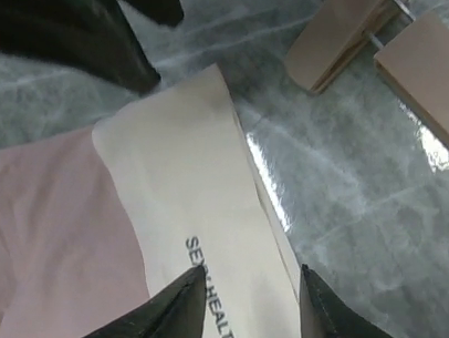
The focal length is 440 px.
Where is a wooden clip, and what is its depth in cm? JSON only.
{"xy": [357, 8], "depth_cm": 17.1}
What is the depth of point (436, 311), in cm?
18.5
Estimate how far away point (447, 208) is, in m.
0.182
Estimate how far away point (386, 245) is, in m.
0.191
